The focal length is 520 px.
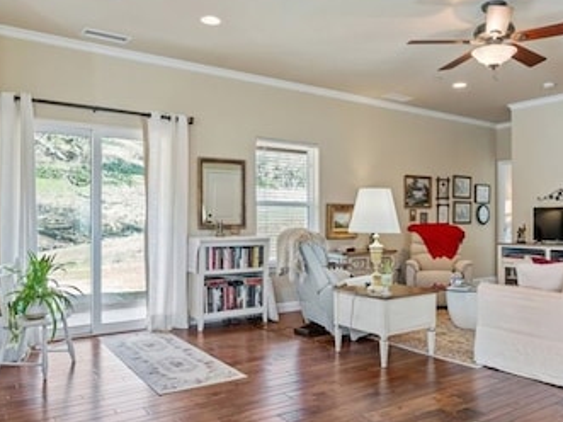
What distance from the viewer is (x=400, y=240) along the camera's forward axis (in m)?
7.34

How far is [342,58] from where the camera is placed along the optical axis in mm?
5413

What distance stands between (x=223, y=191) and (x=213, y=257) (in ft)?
2.58

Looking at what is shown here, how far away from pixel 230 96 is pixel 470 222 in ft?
15.0

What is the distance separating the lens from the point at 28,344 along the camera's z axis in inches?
175

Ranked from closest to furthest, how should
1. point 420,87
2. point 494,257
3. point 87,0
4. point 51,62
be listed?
1. point 87,0
2. point 51,62
3. point 420,87
4. point 494,257

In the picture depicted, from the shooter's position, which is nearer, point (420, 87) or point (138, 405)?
point (138, 405)

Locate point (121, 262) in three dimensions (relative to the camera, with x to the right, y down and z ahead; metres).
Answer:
(-1.58, 0.53, 5.37)

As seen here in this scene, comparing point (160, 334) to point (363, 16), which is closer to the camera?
point (363, 16)

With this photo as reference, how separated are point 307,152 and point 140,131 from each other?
2128 millimetres

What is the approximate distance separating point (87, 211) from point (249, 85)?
7.49 ft

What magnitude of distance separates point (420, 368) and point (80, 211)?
11.4 feet

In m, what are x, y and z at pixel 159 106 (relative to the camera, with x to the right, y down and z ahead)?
(-1.25, -1.08, 5.58)

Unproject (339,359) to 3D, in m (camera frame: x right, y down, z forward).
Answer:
(0.48, 1.21, 4.15)

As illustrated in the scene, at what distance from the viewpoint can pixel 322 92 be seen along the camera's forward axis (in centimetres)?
670

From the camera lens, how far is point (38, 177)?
499cm

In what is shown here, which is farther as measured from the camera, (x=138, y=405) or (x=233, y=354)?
(x=233, y=354)

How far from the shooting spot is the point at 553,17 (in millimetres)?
4121

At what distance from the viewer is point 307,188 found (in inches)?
263

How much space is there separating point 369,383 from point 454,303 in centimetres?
194

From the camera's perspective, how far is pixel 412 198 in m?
7.57

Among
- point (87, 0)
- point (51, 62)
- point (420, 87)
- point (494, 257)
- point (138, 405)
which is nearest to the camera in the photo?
point (138, 405)

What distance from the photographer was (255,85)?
6.19 meters
